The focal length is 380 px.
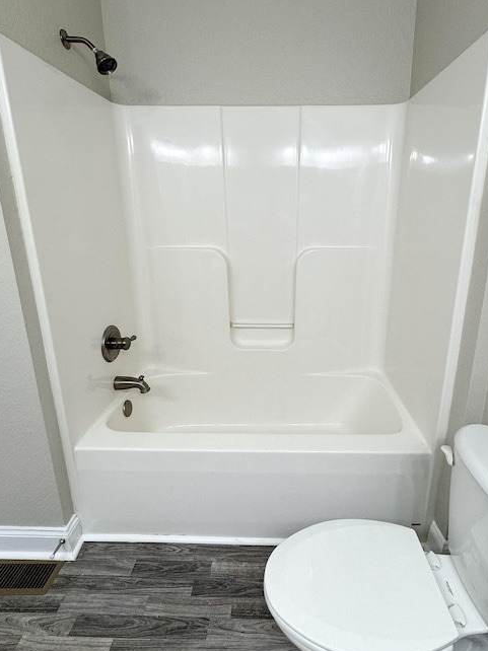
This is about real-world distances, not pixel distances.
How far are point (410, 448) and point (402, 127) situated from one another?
144 centimetres

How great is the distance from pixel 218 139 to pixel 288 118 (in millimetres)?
352

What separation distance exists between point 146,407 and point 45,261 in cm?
100

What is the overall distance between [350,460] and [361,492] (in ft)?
0.49

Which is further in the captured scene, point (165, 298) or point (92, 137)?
point (165, 298)

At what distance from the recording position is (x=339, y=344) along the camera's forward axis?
208 cm

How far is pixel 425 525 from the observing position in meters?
1.49

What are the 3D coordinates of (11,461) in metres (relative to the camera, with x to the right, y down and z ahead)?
(-0.82, 0.48, 1.47)

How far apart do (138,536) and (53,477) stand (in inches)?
16.7

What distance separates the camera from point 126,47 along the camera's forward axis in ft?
5.67

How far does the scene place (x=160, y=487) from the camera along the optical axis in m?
1.52

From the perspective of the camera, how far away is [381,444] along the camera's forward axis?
1414mm

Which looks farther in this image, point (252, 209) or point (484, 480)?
point (252, 209)

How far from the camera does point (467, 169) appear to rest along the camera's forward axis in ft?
3.55

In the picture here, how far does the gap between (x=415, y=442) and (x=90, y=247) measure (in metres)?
1.50

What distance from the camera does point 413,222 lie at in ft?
5.19

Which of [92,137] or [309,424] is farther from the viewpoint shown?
[309,424]

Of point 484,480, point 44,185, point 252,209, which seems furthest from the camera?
point 252,209

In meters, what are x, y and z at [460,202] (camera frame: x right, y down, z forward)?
(0.68, -0.39, 1.14)

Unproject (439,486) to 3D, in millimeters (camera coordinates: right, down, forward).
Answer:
(721, 585, 1393)

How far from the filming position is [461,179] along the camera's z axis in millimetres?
1128

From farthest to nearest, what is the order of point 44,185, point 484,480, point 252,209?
point 252,209
point 44,185
point 484,480

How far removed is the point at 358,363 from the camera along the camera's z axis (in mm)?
2102
